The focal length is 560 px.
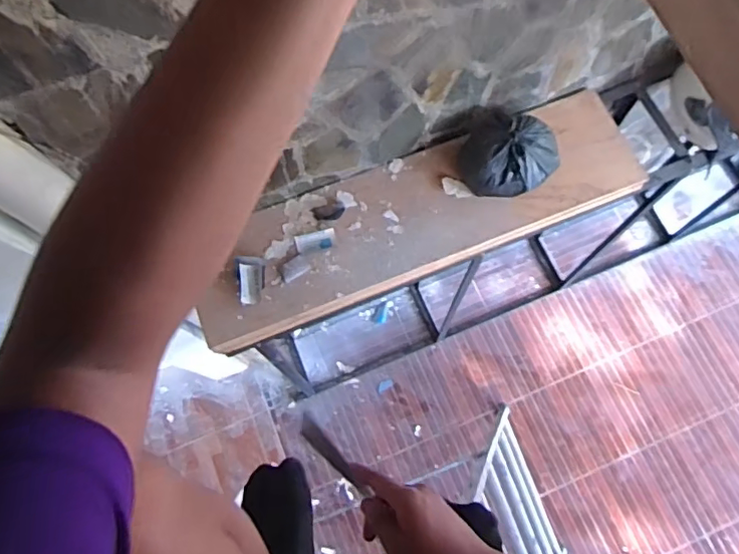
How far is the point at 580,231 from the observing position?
2771 mm

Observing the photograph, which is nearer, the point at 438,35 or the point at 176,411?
the point at 438,35

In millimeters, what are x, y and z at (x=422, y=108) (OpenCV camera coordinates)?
(123, -394, 1322)

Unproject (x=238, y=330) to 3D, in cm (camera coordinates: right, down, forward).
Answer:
(-31.4, 12.8, 135.1)

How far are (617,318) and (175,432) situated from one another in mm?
2101

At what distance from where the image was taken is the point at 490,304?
105.33 inches

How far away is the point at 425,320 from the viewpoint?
8.610ft

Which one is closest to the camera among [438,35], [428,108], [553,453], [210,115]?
[210,115]

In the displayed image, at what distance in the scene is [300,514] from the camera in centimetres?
70.2

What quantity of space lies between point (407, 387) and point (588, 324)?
0.913 meters

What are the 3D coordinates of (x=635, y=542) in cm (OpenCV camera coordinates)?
(112.6, 112.5, 239.7)

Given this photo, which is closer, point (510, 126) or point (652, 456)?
point (510, 126)

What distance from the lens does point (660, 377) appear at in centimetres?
262.7

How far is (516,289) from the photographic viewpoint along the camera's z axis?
2684mm

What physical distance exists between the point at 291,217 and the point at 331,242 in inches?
4.88

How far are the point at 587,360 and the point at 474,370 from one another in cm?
53.1

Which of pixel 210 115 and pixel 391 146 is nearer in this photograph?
pixel 210 115

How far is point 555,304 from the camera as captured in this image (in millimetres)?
2680

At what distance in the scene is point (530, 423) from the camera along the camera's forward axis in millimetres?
2514

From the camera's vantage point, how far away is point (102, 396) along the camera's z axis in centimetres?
23.8

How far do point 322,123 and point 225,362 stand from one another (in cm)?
159.1

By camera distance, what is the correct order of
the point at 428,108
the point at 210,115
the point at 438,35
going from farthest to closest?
the point at 428,108
the point at 438,35
the point at 210,115

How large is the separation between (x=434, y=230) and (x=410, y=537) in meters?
1.029
